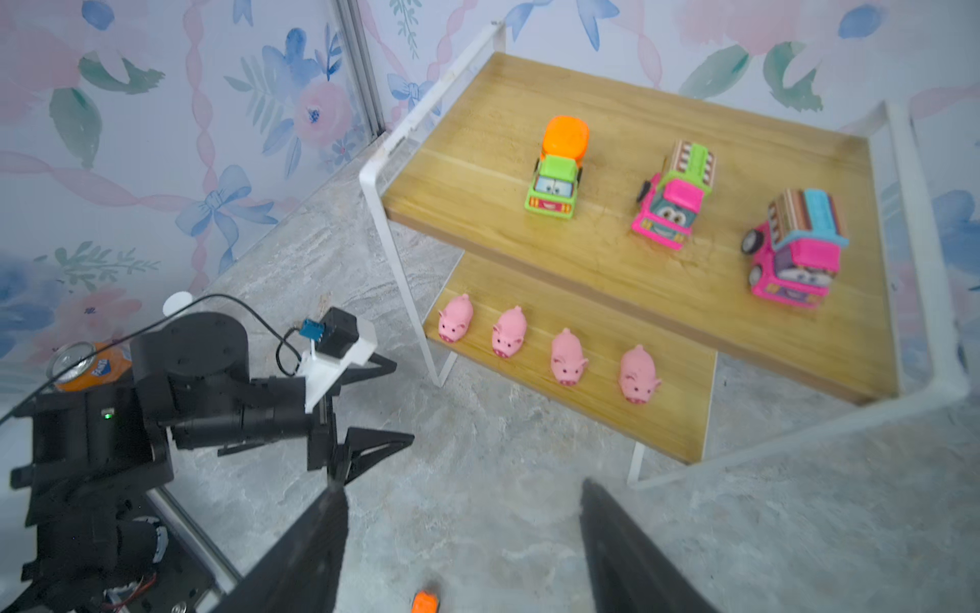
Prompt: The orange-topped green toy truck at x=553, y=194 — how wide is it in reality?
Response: 26 mm

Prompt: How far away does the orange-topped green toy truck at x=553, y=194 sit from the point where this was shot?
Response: 204 mm

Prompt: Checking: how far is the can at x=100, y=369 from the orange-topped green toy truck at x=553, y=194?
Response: 571 mm

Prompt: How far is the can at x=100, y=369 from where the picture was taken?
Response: 429 mm

